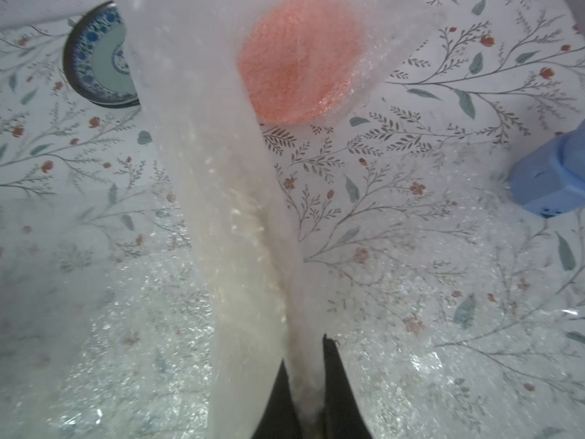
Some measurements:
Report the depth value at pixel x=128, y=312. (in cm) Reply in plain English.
In camera coordinates, pixel x=128, y=312 has a depth of 27.2 centimeters.
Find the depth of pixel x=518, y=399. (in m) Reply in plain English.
Pixel x=518, y=399 has a depth from the camera of 0.199 meters.
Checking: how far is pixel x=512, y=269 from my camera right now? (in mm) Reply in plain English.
Pixel x=512, y=269 sits 220 millimeters from the camera.
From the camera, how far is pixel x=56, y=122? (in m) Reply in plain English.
Seen from the camera, pixel x=56, y=122 lies at a depth of 0.349 meters.
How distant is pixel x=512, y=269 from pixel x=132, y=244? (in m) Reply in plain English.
distance from pixel x=132, y=244 to pixel x=512, y=269 is roughly 0.396 meters
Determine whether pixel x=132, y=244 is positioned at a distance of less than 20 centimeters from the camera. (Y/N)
N.
